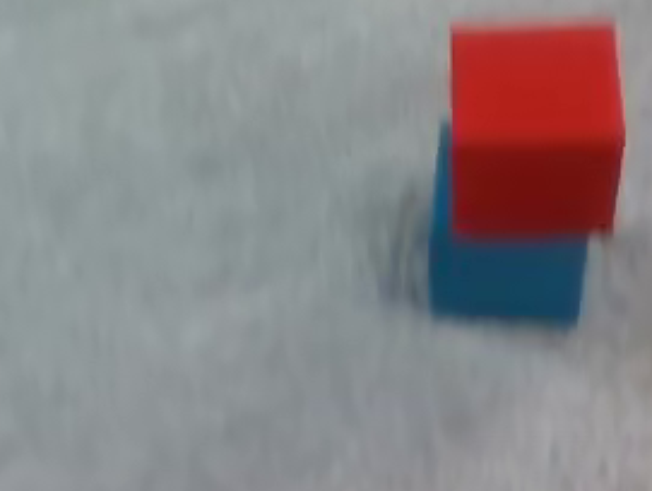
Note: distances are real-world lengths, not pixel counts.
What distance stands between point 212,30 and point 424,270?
0.124 metres

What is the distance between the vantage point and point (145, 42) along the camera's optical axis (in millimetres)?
477

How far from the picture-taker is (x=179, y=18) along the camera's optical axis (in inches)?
19.07

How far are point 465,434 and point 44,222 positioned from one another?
141 mm

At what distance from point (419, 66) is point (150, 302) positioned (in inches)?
4.68

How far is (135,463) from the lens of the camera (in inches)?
14.65

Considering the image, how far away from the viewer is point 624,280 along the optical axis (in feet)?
1.309

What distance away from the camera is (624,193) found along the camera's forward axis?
42.0 cm

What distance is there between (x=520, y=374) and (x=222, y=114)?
0.131 meters

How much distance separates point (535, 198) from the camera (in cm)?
33.7

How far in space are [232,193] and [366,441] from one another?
3.74 inches

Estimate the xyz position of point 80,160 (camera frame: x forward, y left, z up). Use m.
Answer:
(0.444, 0.075, 0.026)

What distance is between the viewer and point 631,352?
1.260 ft

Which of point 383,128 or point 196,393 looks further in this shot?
point 383,128

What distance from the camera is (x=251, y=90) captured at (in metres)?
0.458

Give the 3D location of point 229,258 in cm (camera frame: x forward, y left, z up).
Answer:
(41.4, 2.7, -0.4)

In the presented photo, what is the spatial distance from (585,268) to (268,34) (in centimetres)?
15.3

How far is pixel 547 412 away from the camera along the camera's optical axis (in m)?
0.374

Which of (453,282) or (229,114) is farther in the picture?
(229,114)

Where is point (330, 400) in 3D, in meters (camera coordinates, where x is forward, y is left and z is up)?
(0.381, -0.001, -0.040)
